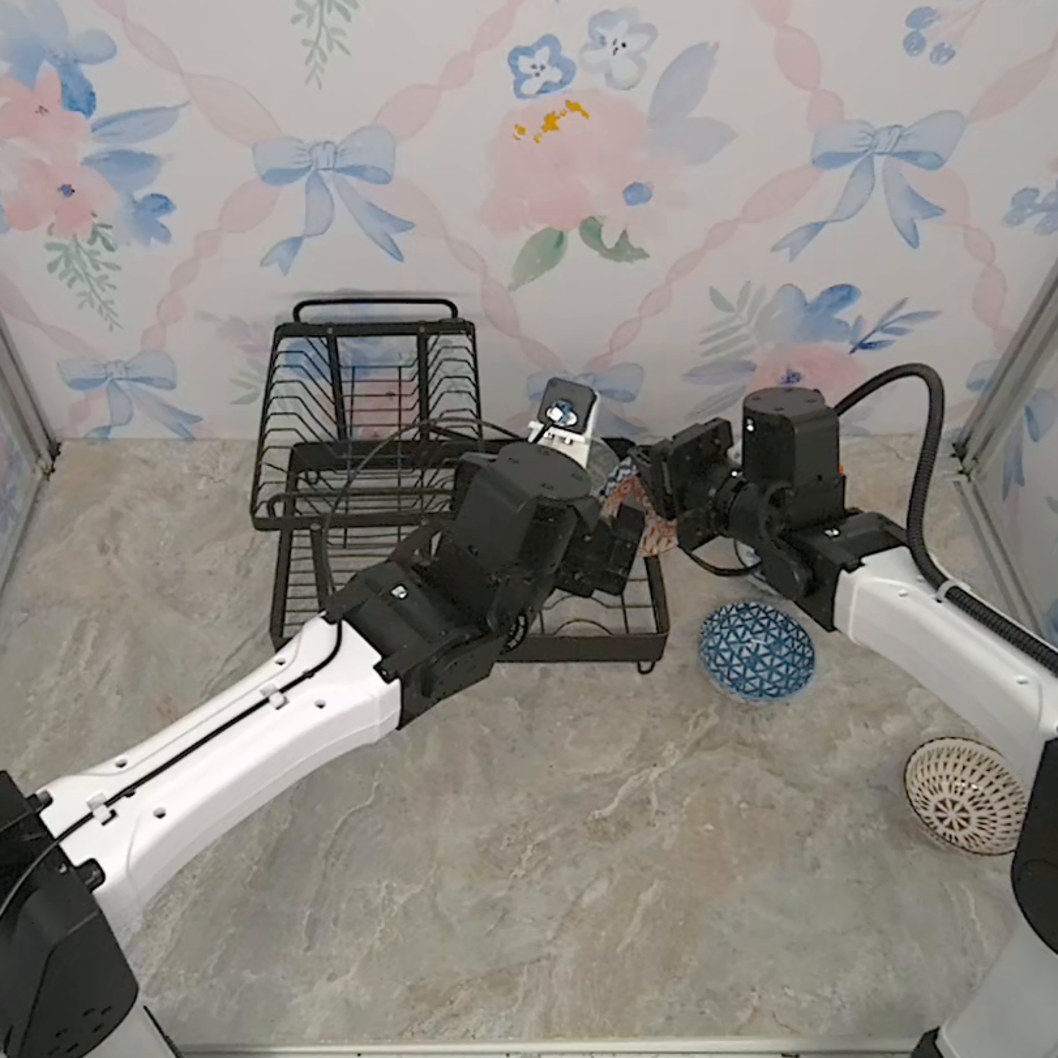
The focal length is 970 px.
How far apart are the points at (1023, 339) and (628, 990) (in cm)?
84.3
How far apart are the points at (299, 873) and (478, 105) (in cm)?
73.8
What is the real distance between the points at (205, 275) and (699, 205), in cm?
53.6
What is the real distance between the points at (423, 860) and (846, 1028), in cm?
38.2
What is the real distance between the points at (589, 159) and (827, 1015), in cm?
81.4
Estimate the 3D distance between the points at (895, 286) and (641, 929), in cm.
73.7
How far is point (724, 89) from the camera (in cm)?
92.0
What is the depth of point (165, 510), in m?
1.161
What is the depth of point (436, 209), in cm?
101.7
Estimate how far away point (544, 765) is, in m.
0.961
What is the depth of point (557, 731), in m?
0.983
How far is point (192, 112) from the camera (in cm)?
93.5
